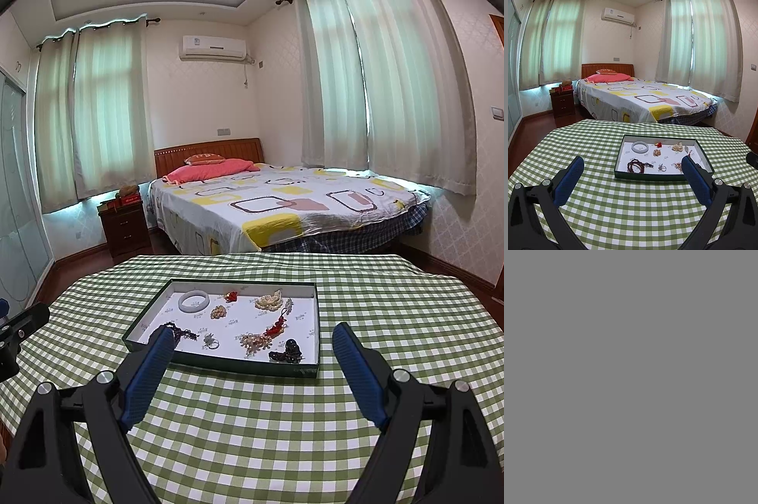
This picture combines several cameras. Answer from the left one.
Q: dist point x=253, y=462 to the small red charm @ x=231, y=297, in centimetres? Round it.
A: Close to 34 centimetres.
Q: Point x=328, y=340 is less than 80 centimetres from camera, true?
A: Yes.
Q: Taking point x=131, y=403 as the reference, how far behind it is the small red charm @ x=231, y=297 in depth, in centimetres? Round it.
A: It's 43 centimetres deeper.
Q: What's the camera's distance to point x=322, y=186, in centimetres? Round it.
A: About 136 centimetres.
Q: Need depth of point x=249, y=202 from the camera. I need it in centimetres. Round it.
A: 103 centimetres, roughly.
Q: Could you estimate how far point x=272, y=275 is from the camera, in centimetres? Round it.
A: 57 centimetres.
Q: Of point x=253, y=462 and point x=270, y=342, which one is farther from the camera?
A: Point x=270, y=342 is deeper.
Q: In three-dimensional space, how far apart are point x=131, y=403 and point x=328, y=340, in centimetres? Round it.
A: I'd say 36 centimetres.
